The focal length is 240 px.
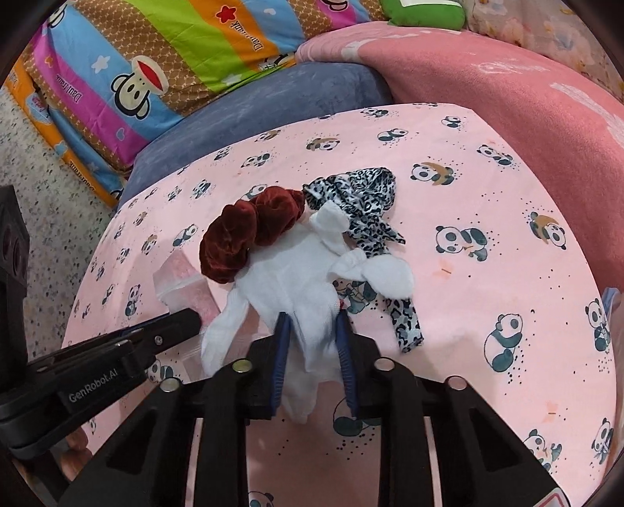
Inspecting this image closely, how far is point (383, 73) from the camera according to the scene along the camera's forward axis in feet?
1.29

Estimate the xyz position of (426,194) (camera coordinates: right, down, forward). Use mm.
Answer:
(79, -47, 151)

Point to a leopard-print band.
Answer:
(362,194)

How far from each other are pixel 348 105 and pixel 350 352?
0.55 meters

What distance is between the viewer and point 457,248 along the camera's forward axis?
4.85 inches

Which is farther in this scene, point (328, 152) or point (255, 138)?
point (255, 138)

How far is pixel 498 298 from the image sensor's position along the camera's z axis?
0.10m

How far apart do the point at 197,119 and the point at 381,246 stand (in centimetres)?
70.1

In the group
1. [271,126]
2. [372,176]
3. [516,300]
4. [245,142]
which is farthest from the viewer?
[271,126]

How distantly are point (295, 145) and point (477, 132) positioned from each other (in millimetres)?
195

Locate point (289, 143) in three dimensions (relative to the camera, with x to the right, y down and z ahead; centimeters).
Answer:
(-2.6, -13.1, 24.3)

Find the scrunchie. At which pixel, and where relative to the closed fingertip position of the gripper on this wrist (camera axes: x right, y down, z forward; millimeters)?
(249, 230), offset (-33, -53, -11)

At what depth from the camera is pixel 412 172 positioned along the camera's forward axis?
166 mm

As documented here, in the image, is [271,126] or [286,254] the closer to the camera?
[286,254]

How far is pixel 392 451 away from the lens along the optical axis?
0.04 metres

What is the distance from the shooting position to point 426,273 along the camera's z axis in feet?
0.40

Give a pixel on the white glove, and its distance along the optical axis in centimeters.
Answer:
(297, 272), 12.6 centimeters

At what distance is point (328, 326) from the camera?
10.9cm

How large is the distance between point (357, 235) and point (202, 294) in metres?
0.11

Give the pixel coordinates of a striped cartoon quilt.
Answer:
(156, 57)

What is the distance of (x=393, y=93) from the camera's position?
0.43 meters
